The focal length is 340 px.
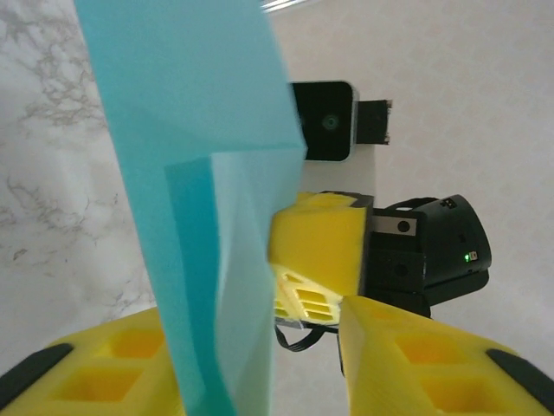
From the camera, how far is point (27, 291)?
0.278 meters

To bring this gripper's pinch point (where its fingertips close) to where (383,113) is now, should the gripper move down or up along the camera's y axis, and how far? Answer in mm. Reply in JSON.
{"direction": "up", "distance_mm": 80}

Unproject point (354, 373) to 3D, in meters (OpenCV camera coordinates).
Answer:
(0.019, 0.039, 0.080)

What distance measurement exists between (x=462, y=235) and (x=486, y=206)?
47.5cm

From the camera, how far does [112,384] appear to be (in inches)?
2.31

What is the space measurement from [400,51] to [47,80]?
59.0cm

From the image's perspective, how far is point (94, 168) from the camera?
395mm

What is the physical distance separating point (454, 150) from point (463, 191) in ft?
0.257

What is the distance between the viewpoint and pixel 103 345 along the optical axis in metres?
0.064

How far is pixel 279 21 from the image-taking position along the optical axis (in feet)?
2.276

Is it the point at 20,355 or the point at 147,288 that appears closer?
the point at 20,355

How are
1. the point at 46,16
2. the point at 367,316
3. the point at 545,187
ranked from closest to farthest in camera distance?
the point at 367,316 < the point at 46,16 < the point at 545,187

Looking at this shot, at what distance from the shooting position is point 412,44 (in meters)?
0.645

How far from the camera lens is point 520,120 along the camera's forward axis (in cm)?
60.2

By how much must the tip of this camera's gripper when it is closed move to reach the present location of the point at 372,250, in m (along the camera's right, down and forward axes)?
(0.047, -0.008, 0.074)

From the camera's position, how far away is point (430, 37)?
63.7 cm

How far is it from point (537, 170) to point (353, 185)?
58.4cm

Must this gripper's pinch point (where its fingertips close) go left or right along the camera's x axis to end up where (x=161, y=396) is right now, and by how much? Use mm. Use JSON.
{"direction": "left", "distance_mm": 19}

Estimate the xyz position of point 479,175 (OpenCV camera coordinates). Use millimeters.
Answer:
(377, -57, 621)

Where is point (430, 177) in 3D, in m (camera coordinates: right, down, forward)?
(0.296, -0.056, 0.645)

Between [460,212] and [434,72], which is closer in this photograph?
[460,212]

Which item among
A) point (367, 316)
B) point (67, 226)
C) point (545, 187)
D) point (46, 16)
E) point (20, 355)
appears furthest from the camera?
point (545, 187)

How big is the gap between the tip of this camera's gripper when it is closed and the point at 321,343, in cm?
68.3

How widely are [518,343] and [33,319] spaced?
734 millimetres

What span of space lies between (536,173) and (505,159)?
54 millimetres

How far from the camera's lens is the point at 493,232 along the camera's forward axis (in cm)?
61.9

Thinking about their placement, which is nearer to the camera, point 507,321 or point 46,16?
point 46,16
